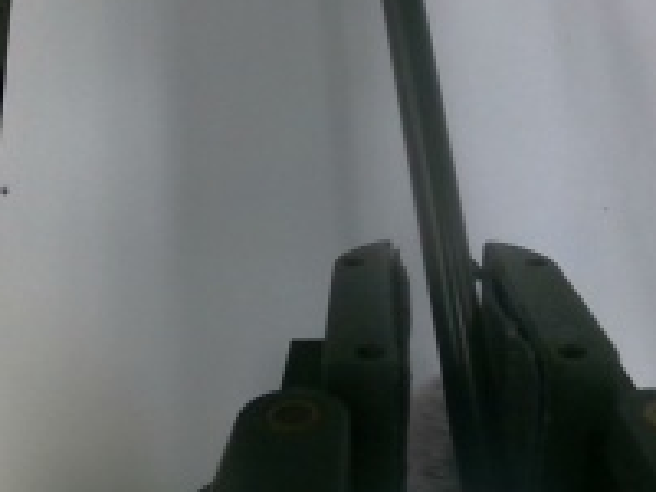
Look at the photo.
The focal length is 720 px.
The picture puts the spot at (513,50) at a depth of 17cm.
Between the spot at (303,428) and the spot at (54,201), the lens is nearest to the spot at (303,428).
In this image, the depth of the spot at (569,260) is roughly 16cm.
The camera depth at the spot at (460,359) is 9cm.
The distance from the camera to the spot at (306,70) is 18cm.
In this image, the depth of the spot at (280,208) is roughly 18cm.
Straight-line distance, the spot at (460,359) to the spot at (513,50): 11cm.
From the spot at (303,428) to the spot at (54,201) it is 14cm.
